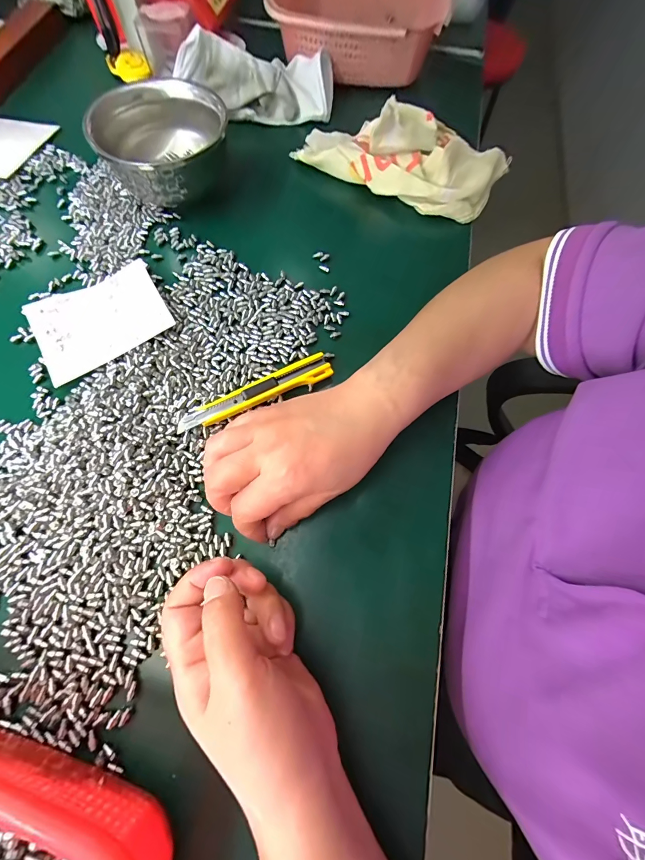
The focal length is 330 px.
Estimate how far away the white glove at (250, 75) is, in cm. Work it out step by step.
Endpoints: (174, 64), (333, 98)
Physical span ≈ 19.1 cm
Apparent span = √((333 - 174)² + (98 - 64)²) = 163 px
Depth = focal length · physical span / apparent span = 330 · 19.1 / 163 = 38.7 cm
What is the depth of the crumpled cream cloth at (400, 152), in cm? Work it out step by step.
Endpoints: (312, 130), (486, 204)
Physical span ≈ 20.0 cm
Apparent span = √((486 - 312)² + (204 - 130)²) = 189 px
Depth = focal length · physical span / apparent span = 330 · 20.0 / 189 = 34.9 cm
